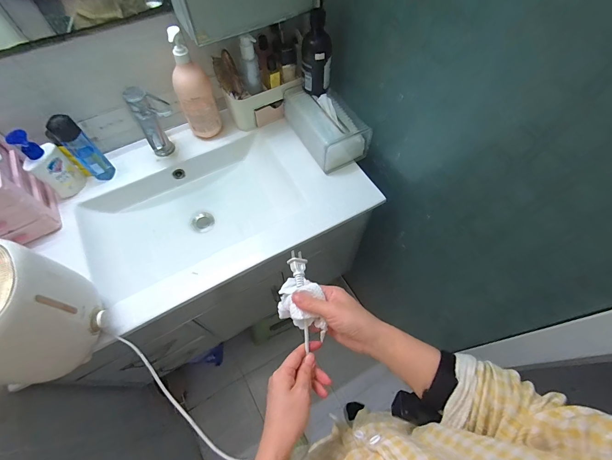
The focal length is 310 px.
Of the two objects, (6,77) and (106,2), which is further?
(106,2)

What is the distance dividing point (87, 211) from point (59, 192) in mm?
69

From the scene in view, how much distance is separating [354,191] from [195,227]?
0.424 m

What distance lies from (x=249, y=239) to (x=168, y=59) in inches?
17.27

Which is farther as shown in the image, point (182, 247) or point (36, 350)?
point (182, 247)

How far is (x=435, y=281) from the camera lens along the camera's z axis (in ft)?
2.544

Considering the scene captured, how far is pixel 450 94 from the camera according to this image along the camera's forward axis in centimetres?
47.3

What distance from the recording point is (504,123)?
1.353 ft

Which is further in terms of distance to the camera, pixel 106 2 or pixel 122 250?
pixel 106 2

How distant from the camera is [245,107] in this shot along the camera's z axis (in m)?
0.744

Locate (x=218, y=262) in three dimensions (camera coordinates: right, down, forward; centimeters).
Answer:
(-21.4, 8.0, 74.4)

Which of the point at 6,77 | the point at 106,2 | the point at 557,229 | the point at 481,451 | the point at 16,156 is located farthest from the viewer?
the point at 106,2

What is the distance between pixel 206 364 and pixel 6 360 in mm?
952

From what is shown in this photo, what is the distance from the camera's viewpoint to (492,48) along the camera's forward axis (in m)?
0.380

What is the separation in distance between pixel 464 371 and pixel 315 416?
3.555 ft

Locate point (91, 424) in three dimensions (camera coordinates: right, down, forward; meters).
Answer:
(-0.485, 0.438, 0.689)

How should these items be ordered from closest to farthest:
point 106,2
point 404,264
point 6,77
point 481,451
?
point 481,451 → point 6,77 → point 404,264 → point 106,2

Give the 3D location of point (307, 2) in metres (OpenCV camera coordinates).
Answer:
(0.002, -0.450, 0.604)

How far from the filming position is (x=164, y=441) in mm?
887

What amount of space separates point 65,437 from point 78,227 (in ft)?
1.391

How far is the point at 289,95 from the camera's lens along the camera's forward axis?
2.487ft

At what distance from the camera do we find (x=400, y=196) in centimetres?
72.3

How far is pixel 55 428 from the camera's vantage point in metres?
0.591
